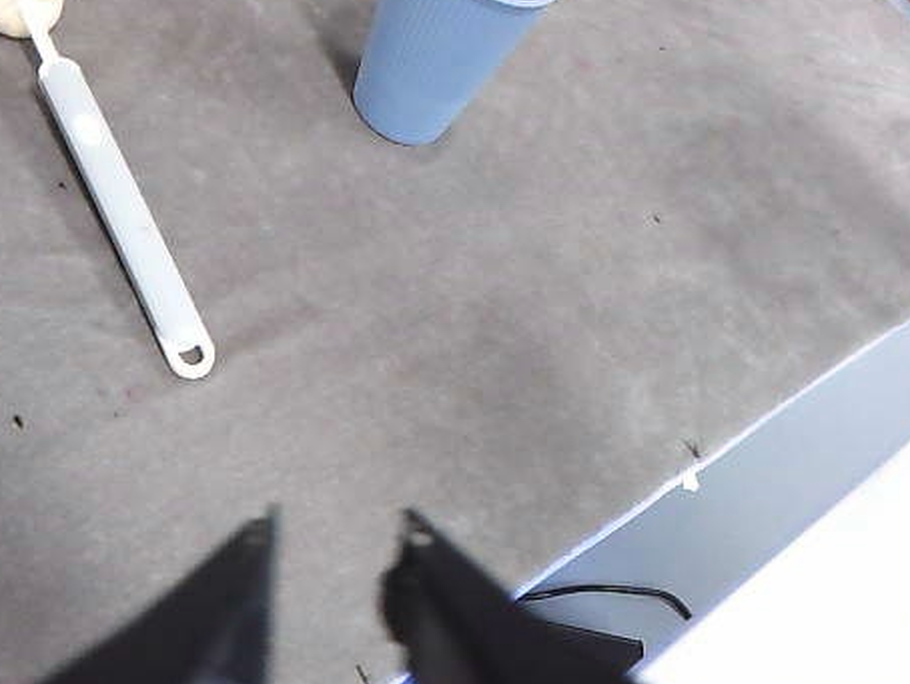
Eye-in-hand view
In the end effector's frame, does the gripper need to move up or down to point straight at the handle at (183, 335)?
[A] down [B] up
A
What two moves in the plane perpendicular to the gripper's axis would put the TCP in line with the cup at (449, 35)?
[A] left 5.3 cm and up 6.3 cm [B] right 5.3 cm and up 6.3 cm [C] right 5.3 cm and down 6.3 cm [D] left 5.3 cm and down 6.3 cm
B
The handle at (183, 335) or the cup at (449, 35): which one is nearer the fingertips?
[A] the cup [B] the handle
B
